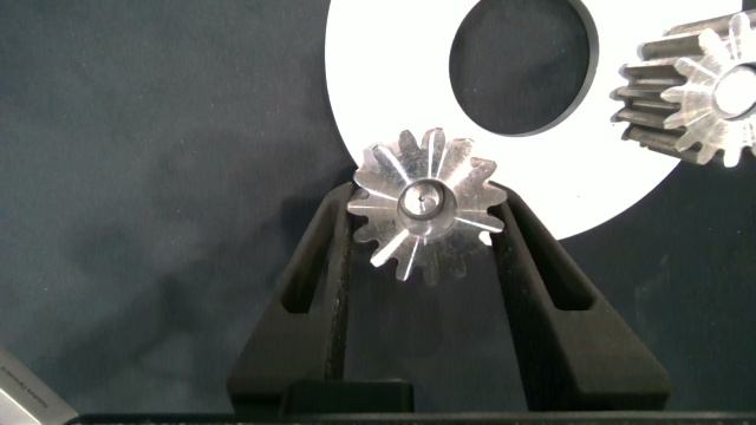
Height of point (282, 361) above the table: 9.8 cm.
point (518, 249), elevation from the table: 6.7 cm.
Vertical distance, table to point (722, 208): 0.0 cm.
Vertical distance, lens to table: 15.2 cm.
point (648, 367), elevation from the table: 9.6 cm.
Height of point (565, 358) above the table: 9.5 cm.
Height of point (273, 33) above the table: 0.0 cm.
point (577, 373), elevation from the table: 9.8 cm.
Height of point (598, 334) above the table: 9.0 cm.
